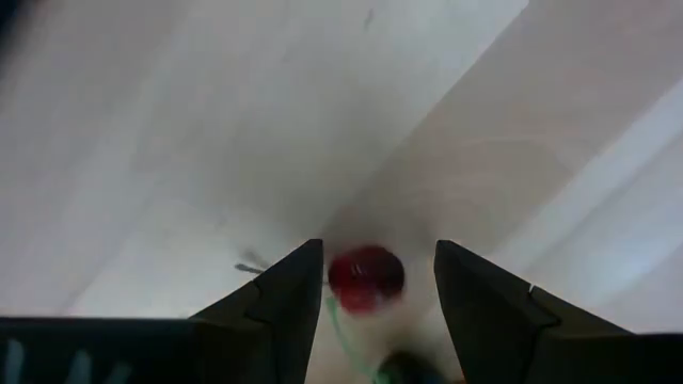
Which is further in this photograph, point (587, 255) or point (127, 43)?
point (587, 255)

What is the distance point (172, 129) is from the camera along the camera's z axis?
0.118m

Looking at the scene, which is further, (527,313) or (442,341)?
(442,341)

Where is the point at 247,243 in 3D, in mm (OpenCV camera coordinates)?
(-36, 18, 129)

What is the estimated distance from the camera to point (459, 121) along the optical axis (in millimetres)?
121

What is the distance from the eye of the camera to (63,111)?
4.51 inches

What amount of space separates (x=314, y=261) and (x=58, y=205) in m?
0.101

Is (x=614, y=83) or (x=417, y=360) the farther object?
(x=417, y=360)

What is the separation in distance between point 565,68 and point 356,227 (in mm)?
91

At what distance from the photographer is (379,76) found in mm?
116

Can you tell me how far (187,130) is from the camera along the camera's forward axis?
0.388ft

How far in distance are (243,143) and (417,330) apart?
98mm

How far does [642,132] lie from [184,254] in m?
0.174

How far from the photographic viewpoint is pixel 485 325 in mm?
72

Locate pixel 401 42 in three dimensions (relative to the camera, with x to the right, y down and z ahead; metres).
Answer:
(0.019, -0.051, 0.114)

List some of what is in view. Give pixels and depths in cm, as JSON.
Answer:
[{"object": "red berry", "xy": [365, 276], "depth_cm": 12.9}]

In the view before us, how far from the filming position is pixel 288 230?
5.07 inches

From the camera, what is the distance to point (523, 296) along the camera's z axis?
0.069 m
